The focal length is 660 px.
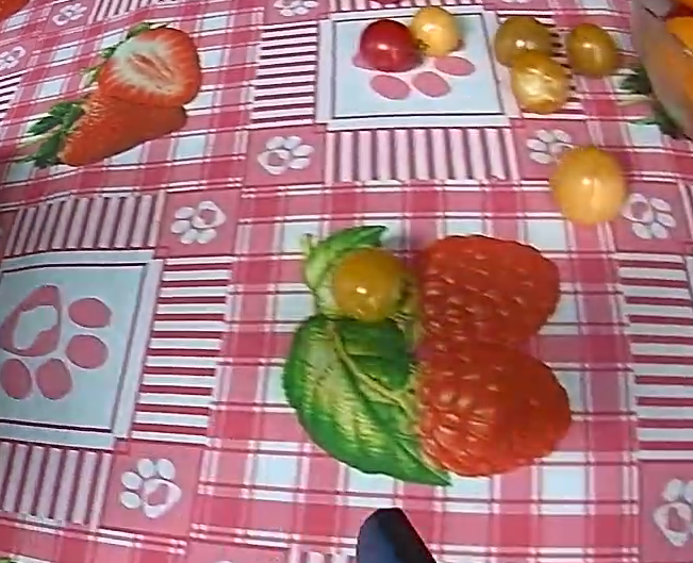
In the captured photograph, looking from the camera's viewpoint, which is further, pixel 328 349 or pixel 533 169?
pixel 533 169

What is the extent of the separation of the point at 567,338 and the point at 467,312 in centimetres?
3.2

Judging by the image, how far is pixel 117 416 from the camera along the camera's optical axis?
19.3cm

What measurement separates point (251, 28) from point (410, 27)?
0.075 m

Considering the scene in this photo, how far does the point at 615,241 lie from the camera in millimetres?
202

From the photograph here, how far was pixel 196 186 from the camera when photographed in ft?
0.772

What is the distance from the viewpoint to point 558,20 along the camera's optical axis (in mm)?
257

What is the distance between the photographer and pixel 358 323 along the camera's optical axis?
19.9 cm

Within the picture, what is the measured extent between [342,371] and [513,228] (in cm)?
7.4

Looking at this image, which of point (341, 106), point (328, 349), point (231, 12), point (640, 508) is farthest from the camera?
point (231, 12)

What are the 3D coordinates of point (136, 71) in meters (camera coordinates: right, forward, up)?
(-0.089, 0.273, 0.096)

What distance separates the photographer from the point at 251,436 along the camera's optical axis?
185 mm

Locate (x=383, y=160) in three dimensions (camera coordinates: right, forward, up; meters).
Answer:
(0.014, 0.229, 0.042)

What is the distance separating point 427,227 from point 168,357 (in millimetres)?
94

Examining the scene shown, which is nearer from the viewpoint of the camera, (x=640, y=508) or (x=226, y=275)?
(x=640, y=508)

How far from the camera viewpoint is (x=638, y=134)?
22.3cm

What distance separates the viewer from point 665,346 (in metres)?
0.183

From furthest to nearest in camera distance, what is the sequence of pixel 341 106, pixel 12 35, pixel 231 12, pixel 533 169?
pixel 12 35, pixel 231 12, pixel 341 106, pixel 533 169

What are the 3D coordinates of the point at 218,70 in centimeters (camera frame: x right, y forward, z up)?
(-5.0, 26.6, 9.0)

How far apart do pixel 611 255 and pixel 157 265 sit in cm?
15.3

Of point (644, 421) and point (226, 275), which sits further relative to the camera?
point (226, 275)

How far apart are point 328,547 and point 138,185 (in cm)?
15.1

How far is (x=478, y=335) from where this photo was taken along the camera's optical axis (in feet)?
0.633
